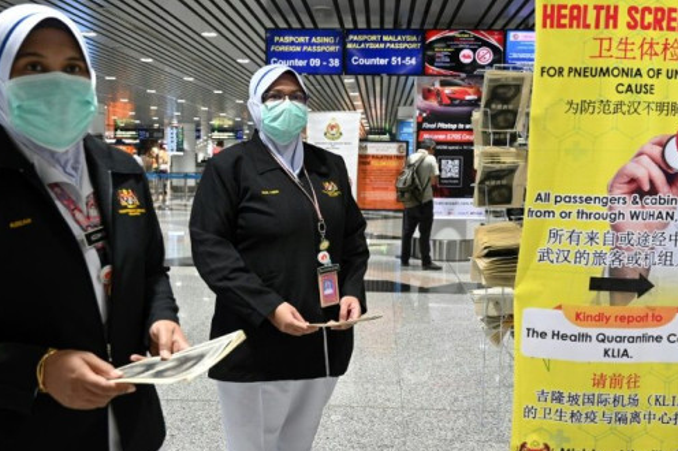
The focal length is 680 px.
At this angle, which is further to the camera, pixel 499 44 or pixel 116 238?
pixel 499 44

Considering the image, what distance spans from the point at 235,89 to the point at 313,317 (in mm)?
17192

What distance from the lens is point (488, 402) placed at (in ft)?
13.3

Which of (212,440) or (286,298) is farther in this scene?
(212,440)

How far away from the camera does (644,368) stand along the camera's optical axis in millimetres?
2027

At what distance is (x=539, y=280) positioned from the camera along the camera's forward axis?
2022mm

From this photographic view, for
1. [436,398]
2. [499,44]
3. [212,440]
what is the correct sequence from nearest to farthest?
[212,440], [436,398], [499,44]

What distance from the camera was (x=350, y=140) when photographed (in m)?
8.47

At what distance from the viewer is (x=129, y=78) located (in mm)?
16520

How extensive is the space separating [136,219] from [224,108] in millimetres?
24030

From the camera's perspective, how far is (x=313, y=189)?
7.64 ft

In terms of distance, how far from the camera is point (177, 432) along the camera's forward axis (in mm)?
3582

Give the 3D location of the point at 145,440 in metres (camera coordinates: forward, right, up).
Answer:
(1.38, -0.39, -0.44)

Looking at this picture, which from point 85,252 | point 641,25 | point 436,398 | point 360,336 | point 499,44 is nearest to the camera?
point 85,252

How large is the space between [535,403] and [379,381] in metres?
2.46

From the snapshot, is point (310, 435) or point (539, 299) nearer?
point (539, 299)

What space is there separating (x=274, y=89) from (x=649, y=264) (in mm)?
1328

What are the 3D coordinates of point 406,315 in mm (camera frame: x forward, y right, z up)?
(6436, 643, -852)

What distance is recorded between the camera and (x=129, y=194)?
1420mm

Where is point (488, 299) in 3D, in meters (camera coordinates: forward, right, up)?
(2.72, 0.60, -0.30)

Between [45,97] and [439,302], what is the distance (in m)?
6.08

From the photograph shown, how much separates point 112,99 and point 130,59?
27.6 ft

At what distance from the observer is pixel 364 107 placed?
24.5 meters
